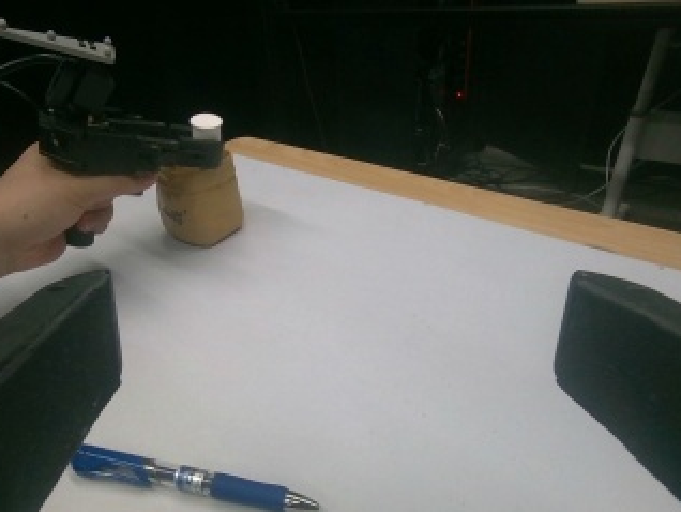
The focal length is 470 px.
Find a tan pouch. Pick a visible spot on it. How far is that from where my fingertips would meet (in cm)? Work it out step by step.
Where the fingertips would meet: at (321, 284), depth ≈ 11.2 cm
Tan pouch: at (200, 208), depth ≈ 42.4 cm
Ahead = object depth − fingertip depth = 42.4 − 11.2 = 31.2 cm
Right of the fingertips ≈ -8.6 cm
Down from the fingertips ≈ -5.0 cm
Distance = √(ahead² + right² + down²) = √(31.2² + (-8.6)² + (-5.0)²) = 32.7 cm
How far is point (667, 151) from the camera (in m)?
1.393
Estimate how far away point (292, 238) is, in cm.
44.3
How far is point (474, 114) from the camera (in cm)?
203.9
